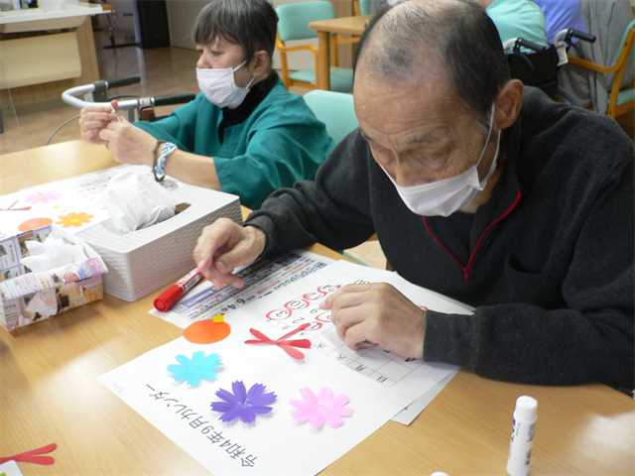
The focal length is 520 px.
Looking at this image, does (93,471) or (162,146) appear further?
(162,146)

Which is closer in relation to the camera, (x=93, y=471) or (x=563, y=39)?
(x=93, y=471)

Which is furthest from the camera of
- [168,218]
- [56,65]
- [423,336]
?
[56,65]

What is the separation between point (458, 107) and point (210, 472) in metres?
0.58

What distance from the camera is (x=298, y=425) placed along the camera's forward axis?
2.22ft

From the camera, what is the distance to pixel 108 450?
65 cm

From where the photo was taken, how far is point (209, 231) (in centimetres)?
100

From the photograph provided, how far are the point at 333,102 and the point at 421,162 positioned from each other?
948 mm

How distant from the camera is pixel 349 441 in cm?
65

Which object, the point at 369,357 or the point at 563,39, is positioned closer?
the point at 369,357

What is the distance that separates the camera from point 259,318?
35.6 inches

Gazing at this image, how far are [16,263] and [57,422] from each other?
366mm

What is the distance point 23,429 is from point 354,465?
0.44 meters

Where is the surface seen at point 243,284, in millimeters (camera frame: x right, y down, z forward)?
(-143, 89, 1014)

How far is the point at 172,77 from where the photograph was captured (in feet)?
22.0

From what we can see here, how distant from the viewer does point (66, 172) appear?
1558 millimetres

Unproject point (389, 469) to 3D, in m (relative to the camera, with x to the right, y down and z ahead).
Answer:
(0.09, 0.27, 0.62)

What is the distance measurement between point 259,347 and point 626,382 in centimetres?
55

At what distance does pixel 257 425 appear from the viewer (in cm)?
68

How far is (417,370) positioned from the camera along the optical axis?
0.77 metres

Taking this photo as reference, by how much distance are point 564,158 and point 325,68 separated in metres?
3.22

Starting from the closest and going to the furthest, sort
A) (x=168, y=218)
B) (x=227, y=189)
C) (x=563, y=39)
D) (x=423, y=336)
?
(x=423, y=336), (x=168, y=218), (x=227, y=189), (x=563, y=39)

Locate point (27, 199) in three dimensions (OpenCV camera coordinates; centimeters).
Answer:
(-74, -10, 133)
